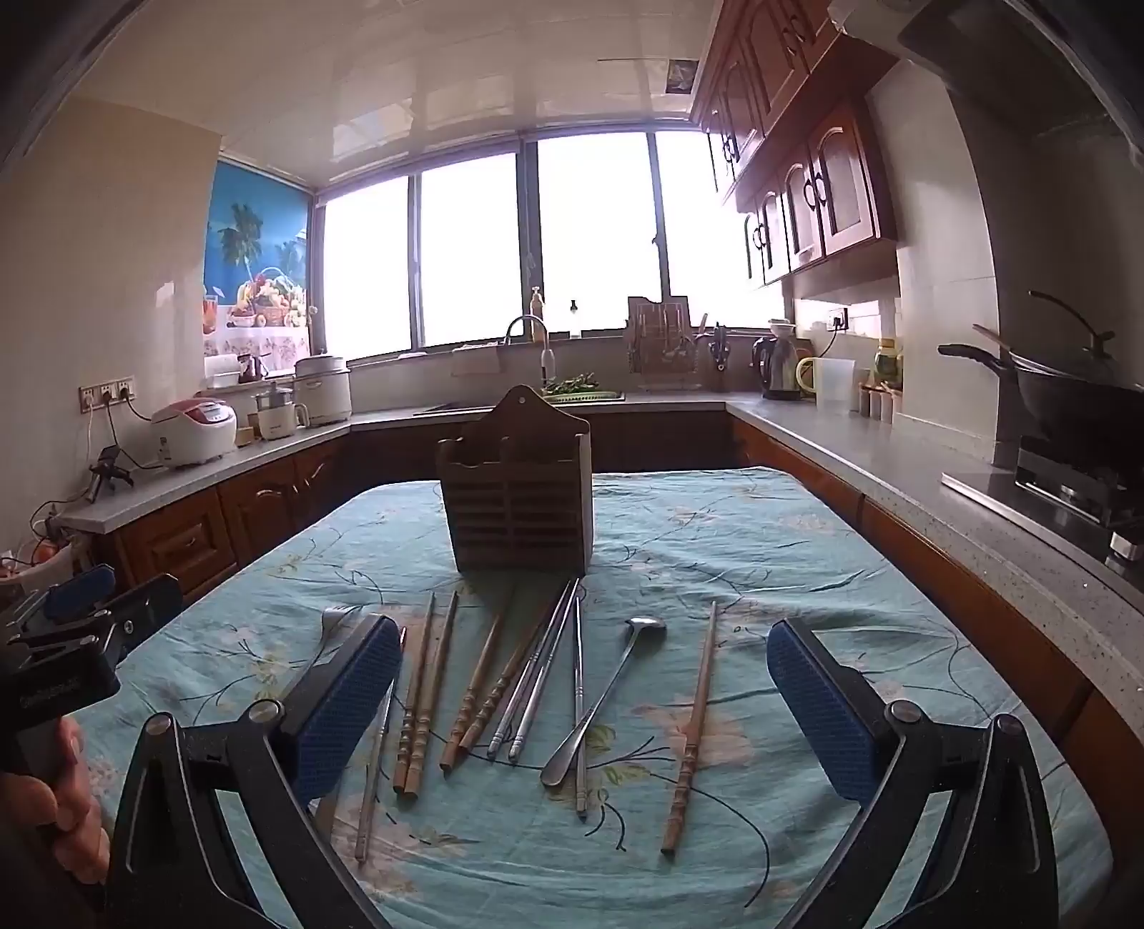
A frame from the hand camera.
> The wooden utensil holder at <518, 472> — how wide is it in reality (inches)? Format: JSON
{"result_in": 6.1}
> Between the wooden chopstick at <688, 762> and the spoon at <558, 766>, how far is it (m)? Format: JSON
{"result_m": 0.073}
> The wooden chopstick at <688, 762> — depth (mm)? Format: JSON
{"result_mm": 206}
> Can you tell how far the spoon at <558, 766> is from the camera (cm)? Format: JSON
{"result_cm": 21.2}
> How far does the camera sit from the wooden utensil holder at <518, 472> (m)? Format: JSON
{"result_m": 0.421}
